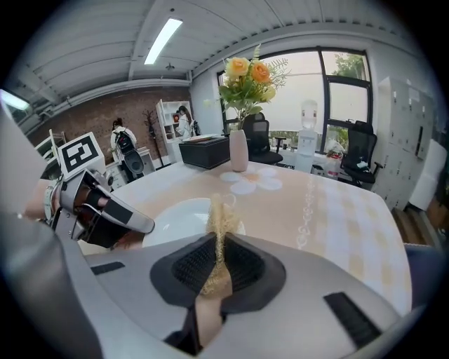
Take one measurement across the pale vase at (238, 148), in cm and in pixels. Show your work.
Real span: about 12.2 cm
Edge pixels: (237, 130), (240, 171)
Span in pixels = sqrt((240 - 237)^2 + (171 - 130)^2) = 41 px
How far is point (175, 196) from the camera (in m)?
0.252
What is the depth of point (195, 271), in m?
0.067
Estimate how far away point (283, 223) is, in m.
0.149
